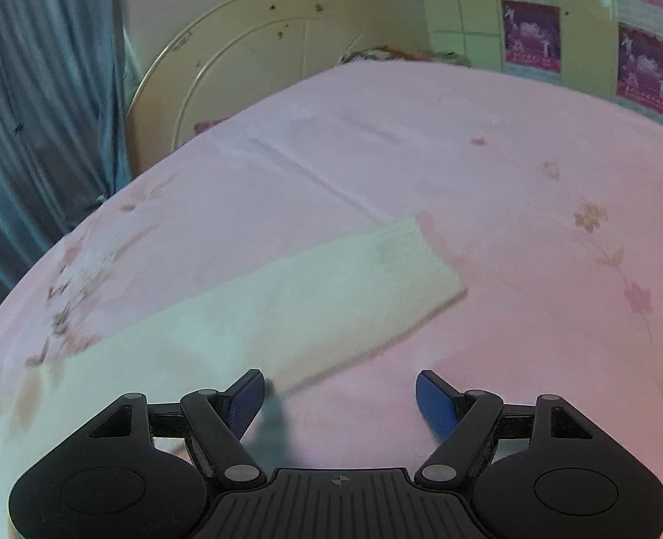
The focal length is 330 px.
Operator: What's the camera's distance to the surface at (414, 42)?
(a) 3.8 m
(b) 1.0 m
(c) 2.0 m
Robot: (c) 2.0 m
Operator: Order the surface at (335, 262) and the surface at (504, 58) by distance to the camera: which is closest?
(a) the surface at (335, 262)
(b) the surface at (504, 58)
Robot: (a) the surface at (335, 262)
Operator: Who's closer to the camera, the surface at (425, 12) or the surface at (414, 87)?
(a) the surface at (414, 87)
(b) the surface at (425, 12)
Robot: (a) the surface at (414, 87)
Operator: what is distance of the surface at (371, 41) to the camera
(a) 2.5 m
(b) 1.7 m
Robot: (b) 1.7 m
